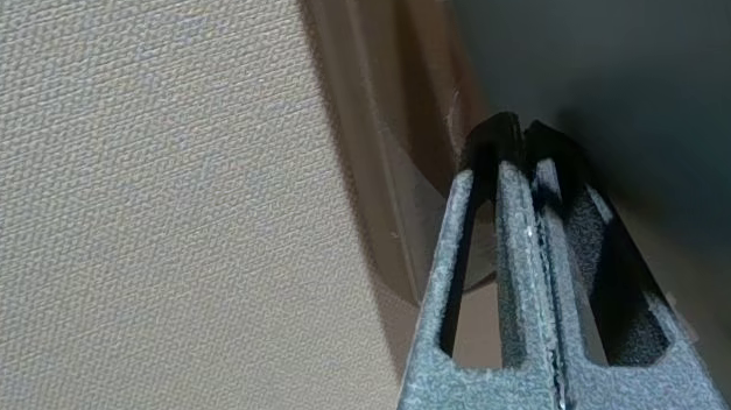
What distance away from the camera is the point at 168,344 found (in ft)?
0.68

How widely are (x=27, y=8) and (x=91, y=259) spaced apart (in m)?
0.06

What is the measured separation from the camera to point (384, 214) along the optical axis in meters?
0.20

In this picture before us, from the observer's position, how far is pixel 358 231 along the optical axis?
0.21 meters

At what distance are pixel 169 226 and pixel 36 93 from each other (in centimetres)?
4.3

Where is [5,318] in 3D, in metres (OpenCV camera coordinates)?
(-0.082, 0.026, 0.186)

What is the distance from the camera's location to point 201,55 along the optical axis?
169mm

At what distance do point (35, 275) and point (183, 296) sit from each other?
3.5 cm

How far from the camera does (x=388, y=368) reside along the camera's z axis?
0.24 metres

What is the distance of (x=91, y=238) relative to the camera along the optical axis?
183 millimetres

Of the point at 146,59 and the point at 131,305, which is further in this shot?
the point at 131,305

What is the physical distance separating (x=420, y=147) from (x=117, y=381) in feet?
0.33

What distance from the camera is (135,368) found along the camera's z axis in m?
0.21

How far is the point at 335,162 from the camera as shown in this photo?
0.637ft

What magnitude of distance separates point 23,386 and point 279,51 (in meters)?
0.10

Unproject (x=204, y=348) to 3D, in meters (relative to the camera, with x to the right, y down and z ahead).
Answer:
(-0.042, 0.038, 0.211)

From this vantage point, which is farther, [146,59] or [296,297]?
[296,297]

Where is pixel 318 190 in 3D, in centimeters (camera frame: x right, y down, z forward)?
(-1.2, -0.4, 19.7)

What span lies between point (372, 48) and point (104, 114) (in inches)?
2.33

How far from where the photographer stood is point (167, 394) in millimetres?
214
